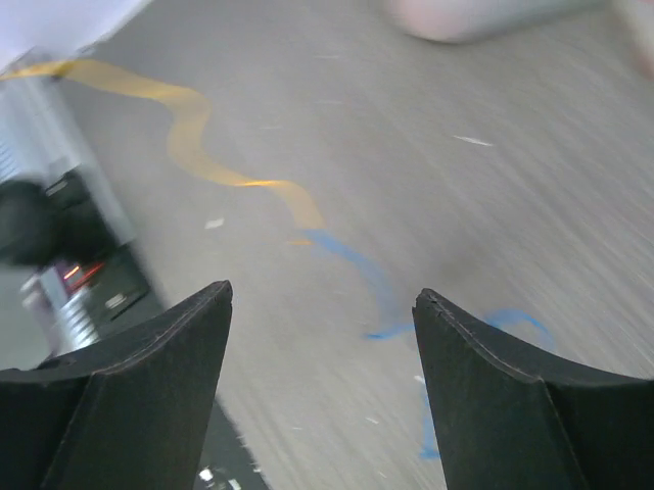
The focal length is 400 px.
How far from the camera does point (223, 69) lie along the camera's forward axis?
479mm

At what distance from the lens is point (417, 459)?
14.61 inches

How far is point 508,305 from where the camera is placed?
369mm

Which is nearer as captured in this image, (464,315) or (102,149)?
(464,315)

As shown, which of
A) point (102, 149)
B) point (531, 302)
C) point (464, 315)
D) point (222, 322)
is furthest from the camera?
point (102, 149)

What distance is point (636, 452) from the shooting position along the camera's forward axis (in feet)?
0.16

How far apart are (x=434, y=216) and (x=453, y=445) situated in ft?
1.02

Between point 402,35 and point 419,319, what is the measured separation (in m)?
0.39

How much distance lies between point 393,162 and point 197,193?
0.23 m

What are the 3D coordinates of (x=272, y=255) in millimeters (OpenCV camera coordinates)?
(-61, 12, 433)

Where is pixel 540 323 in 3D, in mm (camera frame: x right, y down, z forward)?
(192, 71, 361)

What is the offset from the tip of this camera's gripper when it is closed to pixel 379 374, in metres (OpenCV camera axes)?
(0.053, 0.108, 0.240)

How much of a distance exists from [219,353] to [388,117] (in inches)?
13.66

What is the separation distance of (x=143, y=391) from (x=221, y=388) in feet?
1.24

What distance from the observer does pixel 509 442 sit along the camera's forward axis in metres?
0.07

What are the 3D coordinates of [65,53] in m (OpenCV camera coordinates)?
(-0.377, -0.274, 0.568)

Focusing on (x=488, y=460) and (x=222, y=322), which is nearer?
(x=488, y=460)

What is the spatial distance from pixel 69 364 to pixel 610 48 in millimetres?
484

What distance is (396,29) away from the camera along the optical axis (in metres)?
0.43

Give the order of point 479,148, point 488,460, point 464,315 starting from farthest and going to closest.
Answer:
1. point 479,148
2. point 464,315
3. point 488,460

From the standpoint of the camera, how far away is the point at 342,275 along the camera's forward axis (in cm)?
41.1

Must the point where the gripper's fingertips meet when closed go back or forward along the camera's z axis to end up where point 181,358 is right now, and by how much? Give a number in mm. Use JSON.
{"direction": "back", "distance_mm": 49}

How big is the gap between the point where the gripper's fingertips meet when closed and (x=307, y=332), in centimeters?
27.4

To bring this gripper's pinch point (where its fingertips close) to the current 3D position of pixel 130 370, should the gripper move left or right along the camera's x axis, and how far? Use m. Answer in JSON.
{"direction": "left", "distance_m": 0.034}

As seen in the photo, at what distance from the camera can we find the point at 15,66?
563mm

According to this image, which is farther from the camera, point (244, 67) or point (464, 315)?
point (244, 67)

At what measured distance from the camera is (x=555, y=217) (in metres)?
0.37
